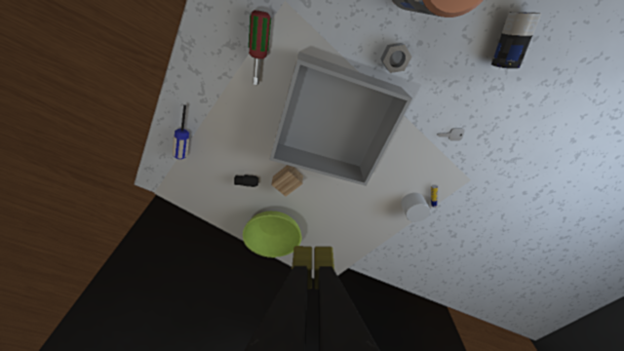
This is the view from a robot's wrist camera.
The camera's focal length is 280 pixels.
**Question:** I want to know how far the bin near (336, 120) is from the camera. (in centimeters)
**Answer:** approximately 41.9 centimeters

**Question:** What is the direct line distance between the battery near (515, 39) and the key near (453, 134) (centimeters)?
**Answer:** approximately 14.1 centimeters

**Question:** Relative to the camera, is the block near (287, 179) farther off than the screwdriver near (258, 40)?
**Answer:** yes

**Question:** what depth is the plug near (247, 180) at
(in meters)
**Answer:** approximately 0.462 meters

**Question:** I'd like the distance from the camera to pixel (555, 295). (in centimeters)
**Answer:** approximately 67.8 centimeters

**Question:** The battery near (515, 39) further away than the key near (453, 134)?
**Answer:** no

